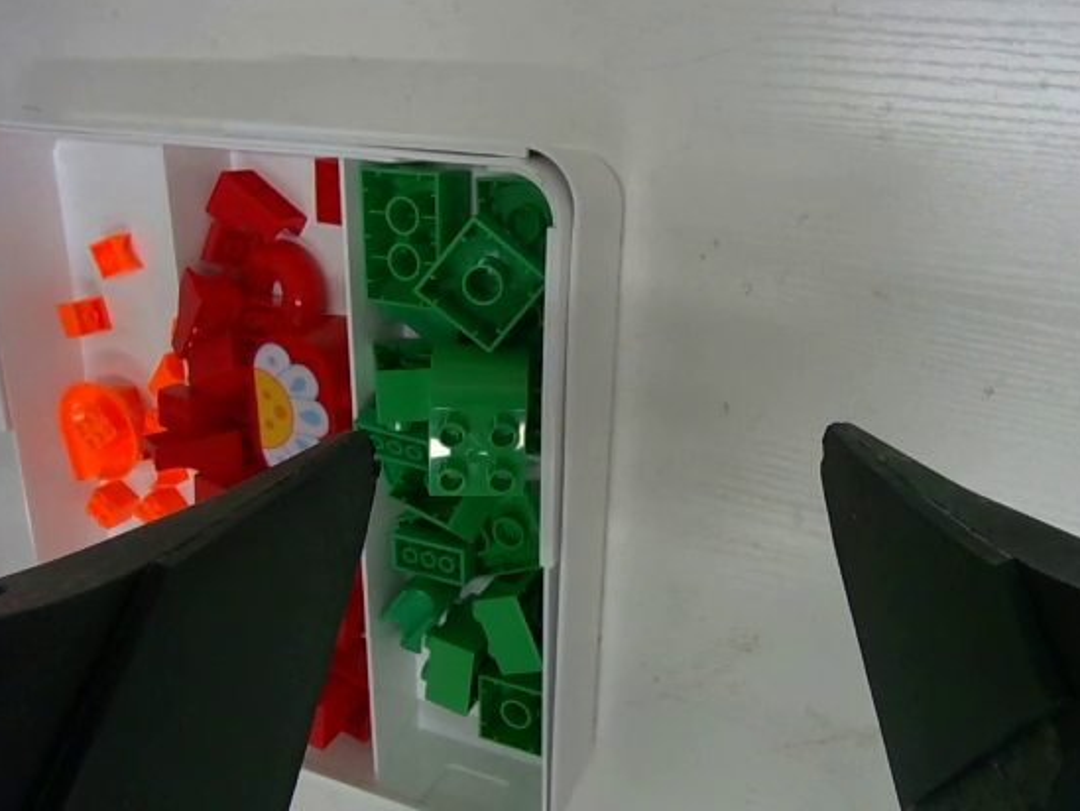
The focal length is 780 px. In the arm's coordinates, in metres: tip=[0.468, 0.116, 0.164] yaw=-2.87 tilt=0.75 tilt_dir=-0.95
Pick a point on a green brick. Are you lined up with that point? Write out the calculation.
Green brick: at (482, 284)
Where the gripper would land if lowered straight down: (724, 331)
Error right in the picture ≈ -0.073 m
Error up in the picture ≈ 0.019 m
Picture right, in the arm's axes = (cos(yaw), sin(yaw)) = (cos(-2.87), sin(-2.87)) = (-0.963, -0.268)
Picture up, in the arm's axes = (-sin(yaw), cos(yaw)) = (0.268, -0.963)
Move = error right * picture right + error up * picture up = -0.073 * (-0.963, -0.268) + 0.019 * (0.268, -0.963) = (0.075, 0.001) m
Target = tip + move = (0.468, 0.116) + (0.075, 0.001) = (0.543, 0.117) m
Distance to move = sqrt(0.075^2 + 0.001^2) = 0.075 m
Lined up (within 0.02 m)? 0.075 >= 0.02, so no
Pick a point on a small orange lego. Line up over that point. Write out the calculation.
Small orange lego: at (115, 254)
Where the gripper would land if lowered straight down: (724, 331)
Error right in the picture ≈ -0.268 m
Error up in the picture ≈ 0.026 m
Picture right, in the arm's axes = (cos(yaw), sin(yaw)) = (cos(-2.87), sin(-2.87)) = (-0.963, -0.268)
Picture up, in the arm's axes = (-sin(yaw), cos(yaw)) = (0.268, -0.963)
Move = error right * picture right + error up * picture up = -0.268 * (-0.963, -0.268) + 0.026 * (0.268, -0.963) = (0.265, 0.047) m
Target = tip + move = (0.468, 0.116) + (0.265, 0.047) = (0.733, 0.163) m
Distance to move = sqrt(0.265^2 + 0.047^2) = 0.269 m
Already lined up (within 0.02 m)? 0.269 >= 0.02, so no
